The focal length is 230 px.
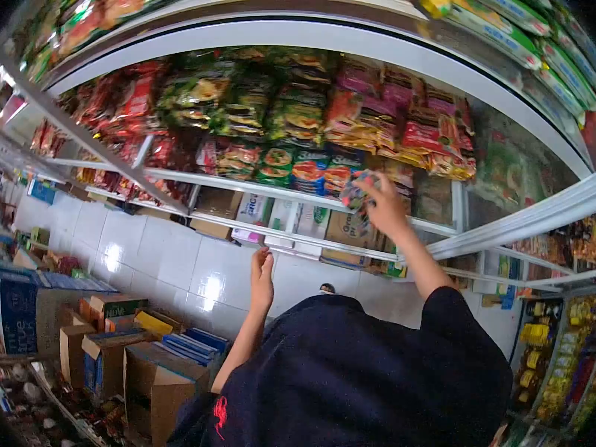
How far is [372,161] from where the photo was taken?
2.573 feet

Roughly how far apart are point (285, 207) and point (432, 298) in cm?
76.0

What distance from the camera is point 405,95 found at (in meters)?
0.410

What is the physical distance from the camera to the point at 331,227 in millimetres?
998

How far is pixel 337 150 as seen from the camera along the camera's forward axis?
68.6 centimetres

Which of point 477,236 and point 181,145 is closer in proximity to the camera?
point 477,236

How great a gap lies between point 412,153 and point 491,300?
56.97 inches

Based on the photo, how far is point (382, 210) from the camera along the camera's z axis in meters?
0.396

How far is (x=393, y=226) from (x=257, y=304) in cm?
28.0

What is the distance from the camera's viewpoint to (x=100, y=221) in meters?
1.347

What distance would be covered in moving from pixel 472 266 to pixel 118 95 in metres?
1.604

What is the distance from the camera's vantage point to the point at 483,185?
415mm

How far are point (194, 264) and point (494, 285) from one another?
1856 millimetres

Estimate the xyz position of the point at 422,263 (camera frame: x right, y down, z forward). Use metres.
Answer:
(0.222, 0.071, 0.363)

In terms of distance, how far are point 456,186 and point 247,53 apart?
1.904 feet

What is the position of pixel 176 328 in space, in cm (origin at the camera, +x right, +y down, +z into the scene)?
(-63.4, 54.7, 98.4)

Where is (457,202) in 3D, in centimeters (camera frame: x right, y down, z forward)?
(39.6, -5.3, 46.7)

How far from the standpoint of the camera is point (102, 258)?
125.2 cm

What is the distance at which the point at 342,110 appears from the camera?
1.345 feet
